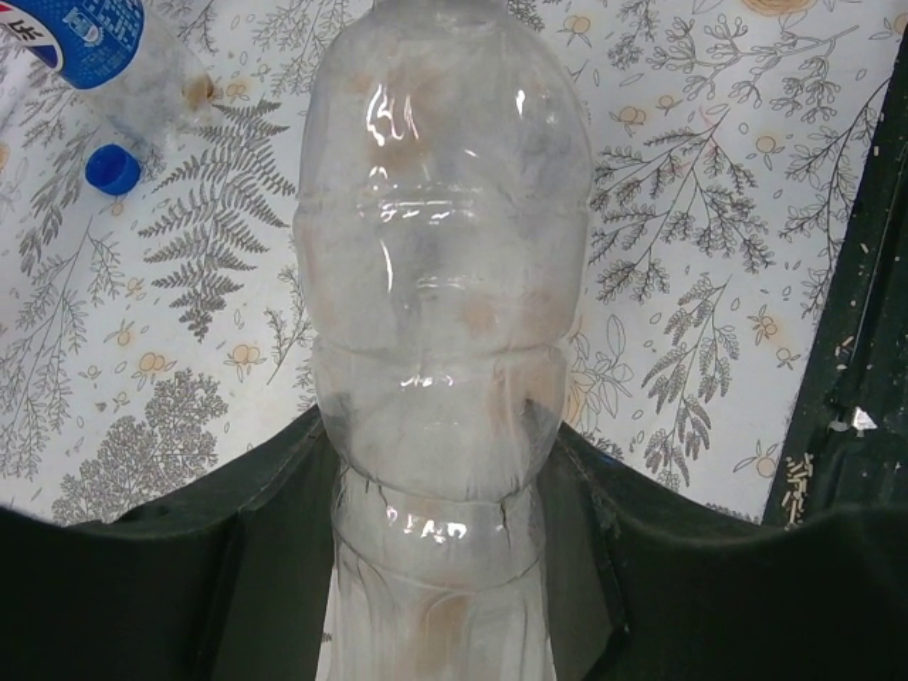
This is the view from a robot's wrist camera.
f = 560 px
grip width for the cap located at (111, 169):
1.3 inches
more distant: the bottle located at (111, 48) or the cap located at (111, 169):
the cap
